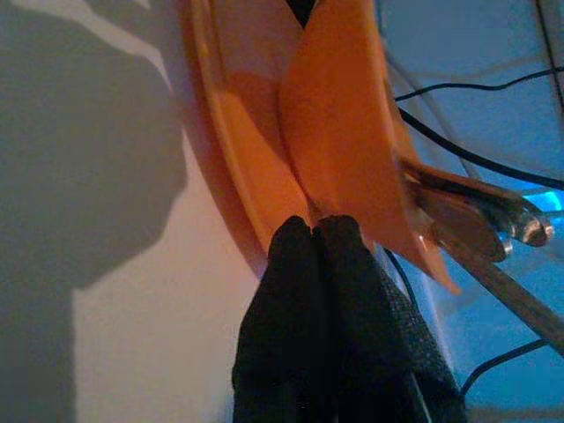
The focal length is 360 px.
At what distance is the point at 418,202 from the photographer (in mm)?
134

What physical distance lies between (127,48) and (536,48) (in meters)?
0.37

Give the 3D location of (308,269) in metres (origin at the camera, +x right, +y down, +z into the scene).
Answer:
(0.005, 0.011, 0.071)

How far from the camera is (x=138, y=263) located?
0.305 ft

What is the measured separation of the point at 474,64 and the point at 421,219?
27.6 cm

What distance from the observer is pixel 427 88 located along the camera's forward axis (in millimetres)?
350

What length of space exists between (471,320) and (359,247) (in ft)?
1.27

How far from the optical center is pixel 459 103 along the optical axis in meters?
0.35

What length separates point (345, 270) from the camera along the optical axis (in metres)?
0.07

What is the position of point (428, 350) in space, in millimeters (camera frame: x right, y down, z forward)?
(24, 23, 59)

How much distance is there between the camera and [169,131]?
0.11 metres

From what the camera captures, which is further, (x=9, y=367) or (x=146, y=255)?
(x=146, y=255)

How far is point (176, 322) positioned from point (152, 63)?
8.1cm

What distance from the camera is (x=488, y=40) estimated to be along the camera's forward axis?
0.33 m

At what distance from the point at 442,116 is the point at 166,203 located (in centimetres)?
33.7

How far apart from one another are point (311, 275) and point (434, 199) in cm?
7.4

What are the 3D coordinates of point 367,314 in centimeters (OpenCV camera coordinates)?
(1.4, 1.7, 6.1)

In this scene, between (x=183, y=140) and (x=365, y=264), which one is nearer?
(x=365, y=264)

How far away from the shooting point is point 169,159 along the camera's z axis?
110 mm

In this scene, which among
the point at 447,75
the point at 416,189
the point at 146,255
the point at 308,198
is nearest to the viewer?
the point at 146,255

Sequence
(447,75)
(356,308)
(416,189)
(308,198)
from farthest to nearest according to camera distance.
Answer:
(447,75) > (308,198) > (416,189) > (356,308)

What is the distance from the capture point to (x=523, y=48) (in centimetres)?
32.7

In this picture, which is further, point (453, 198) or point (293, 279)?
point (453, 198)
